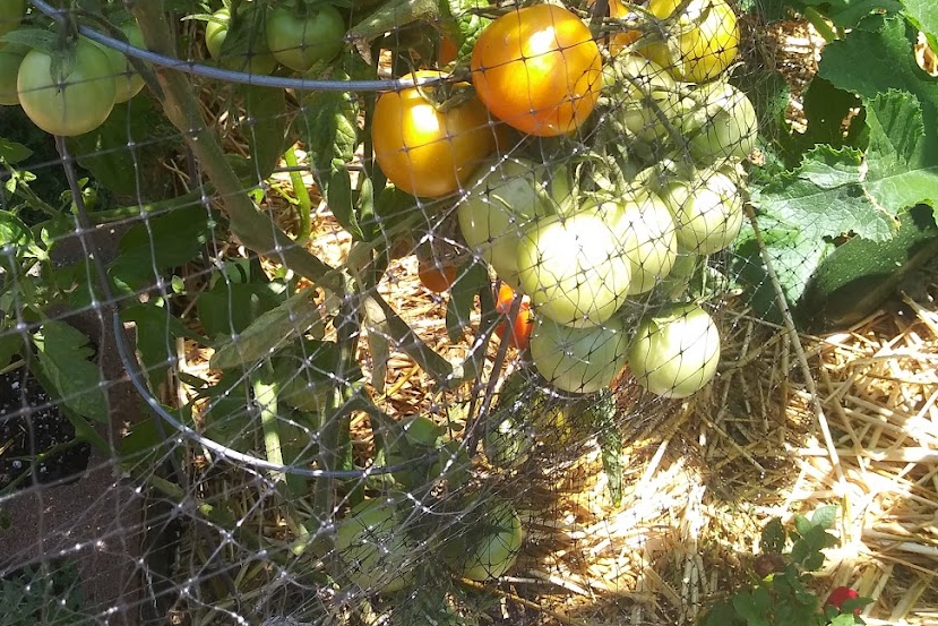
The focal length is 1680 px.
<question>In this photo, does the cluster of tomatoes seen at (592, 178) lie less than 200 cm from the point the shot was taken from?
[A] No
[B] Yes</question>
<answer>B</answer>
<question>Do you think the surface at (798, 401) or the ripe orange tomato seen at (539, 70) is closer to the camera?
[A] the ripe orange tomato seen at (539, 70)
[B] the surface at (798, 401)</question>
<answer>A</answer>
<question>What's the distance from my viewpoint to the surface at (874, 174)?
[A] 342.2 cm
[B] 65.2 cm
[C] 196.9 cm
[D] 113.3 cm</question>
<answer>D</answer>
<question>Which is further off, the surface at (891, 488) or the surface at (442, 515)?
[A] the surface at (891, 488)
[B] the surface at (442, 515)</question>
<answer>A</answer>
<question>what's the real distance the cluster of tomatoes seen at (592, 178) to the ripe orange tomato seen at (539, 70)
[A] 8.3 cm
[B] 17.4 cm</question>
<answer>A</answer>
